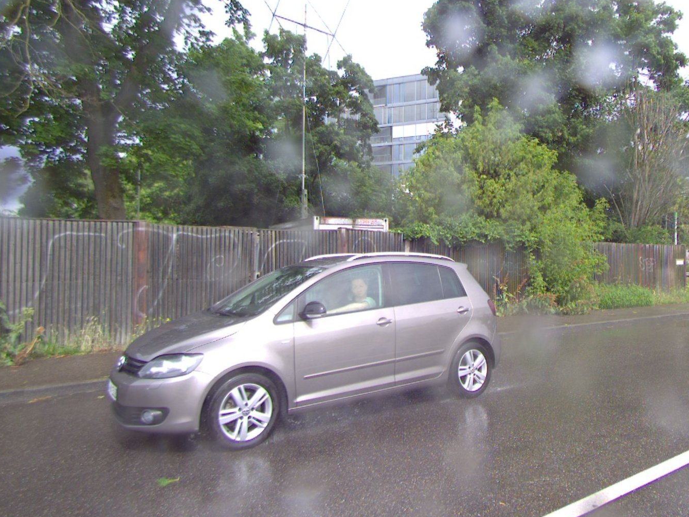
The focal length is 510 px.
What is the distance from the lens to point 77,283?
8791mm

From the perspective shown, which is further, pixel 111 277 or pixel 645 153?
pixel 645 153

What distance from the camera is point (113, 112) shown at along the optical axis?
17.2 metres

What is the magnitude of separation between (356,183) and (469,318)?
29287 mm

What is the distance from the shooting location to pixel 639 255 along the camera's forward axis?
1716 centimetres

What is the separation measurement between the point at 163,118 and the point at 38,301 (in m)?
8.31

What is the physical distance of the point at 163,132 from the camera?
1534 centimetres

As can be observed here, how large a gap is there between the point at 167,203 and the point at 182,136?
3445 cm

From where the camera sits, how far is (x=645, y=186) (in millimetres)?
18822

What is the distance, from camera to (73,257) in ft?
28.7

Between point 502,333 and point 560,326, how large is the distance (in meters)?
5.92

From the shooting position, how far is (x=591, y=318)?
1165 centimetres

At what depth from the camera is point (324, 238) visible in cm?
1086

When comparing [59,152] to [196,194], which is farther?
[196,194]

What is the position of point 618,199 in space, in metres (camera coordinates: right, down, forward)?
(11.77, -2.41, 20.53)

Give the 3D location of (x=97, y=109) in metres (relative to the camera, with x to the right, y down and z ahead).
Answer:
(-7.60, -4.45, 16.72)

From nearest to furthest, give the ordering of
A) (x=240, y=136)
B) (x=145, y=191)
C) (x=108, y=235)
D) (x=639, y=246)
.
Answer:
1. (x=108, y=235)
2. (x=639, y=246)
3. (x=240, y=136)
4. (x=145, y=191)

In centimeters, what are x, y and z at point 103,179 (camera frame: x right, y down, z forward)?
(-765, -246, 1731)

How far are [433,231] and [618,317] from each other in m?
5.17

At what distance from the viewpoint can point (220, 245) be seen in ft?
32.1

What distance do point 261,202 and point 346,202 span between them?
5.37m

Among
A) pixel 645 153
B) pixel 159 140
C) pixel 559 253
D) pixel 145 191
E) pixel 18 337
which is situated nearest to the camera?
pixel 18 337

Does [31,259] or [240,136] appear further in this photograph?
[240,136]
